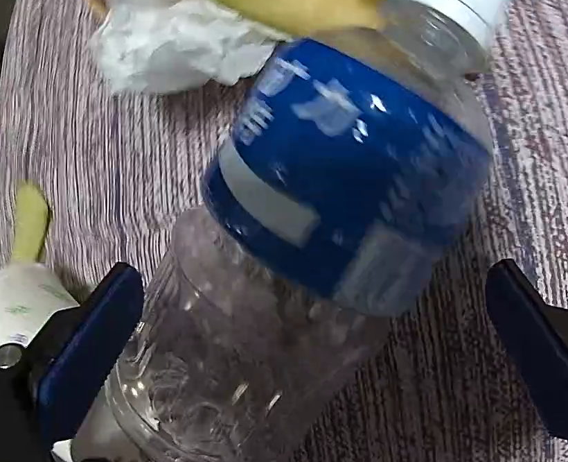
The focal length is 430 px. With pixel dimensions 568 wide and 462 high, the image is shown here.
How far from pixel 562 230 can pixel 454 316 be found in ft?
0.142

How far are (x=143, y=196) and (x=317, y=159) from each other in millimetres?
122

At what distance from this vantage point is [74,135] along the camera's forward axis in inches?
8.05

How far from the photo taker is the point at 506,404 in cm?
11.8

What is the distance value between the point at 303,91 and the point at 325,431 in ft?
0.402

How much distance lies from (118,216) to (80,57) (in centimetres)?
9.8

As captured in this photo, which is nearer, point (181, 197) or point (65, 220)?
point (181, 197)

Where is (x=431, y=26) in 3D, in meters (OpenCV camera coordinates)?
(0.034, -0.046, 0.085)

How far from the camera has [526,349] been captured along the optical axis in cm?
8.5

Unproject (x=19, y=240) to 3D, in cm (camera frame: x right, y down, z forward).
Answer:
(-16.2, 1.3, 22.6)

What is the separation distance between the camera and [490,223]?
12.1cm

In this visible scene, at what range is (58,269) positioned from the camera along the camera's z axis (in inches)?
8.30

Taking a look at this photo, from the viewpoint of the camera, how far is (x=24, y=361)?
0.072 m

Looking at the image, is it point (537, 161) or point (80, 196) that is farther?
point (80, 196)

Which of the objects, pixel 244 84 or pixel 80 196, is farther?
pixel 80 196

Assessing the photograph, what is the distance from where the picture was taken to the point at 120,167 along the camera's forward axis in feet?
0.617

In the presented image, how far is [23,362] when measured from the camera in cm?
7.2

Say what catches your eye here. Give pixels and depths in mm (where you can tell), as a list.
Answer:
- cup (3, 313): 152 mm
- clear plastic bottle (342, 188)
